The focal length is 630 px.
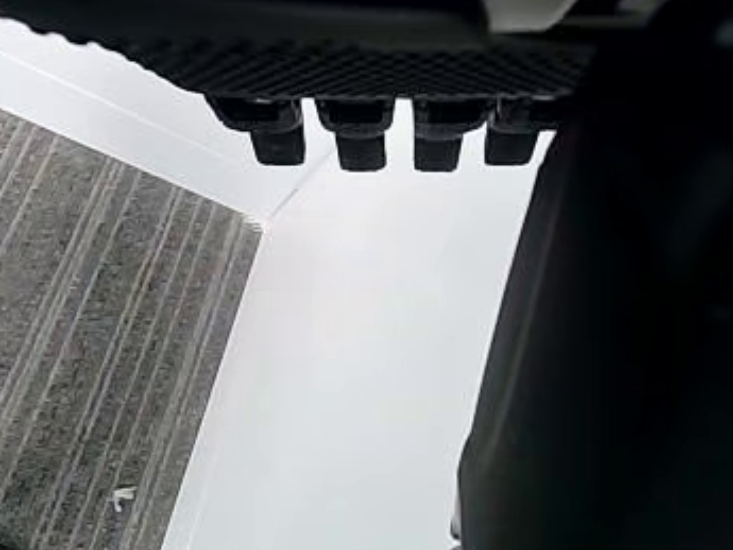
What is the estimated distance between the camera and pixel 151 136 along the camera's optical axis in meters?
0.62

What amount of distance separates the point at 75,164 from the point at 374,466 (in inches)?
19.90

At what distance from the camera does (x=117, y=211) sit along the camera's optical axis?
0.66 metres

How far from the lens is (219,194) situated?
696 mm

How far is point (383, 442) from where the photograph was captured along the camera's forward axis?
0.964 feet

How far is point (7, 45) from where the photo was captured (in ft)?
1.80

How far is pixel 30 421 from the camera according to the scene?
0.57 m

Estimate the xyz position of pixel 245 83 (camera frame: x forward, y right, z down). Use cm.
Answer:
(7.2, -1.4, -2.2)

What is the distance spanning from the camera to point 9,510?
54.5 cm

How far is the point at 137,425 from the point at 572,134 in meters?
0.62

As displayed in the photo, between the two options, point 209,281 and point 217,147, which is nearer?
point 217,147

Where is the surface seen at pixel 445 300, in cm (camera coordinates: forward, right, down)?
(29.1, 3.6, 1.2)

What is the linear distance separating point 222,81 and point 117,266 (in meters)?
0.61

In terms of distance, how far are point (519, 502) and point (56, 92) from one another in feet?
2.10

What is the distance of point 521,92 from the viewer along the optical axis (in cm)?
6.3

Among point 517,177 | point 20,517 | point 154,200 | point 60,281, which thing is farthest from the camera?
point 154,200

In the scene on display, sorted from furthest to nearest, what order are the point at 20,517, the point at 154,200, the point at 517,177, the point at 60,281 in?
1. the point at 154,200
2. the point at 60,281
3. the point at 20,517
4. the point at 517,177

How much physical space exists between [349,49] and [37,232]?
2.096 ft

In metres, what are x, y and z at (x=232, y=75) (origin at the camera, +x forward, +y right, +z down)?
(0.067, -0.014, -0.021)

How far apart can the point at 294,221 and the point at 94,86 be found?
0.691 ft

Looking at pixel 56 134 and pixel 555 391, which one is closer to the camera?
pixel 555 391

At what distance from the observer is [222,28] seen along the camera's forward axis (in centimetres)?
5.5
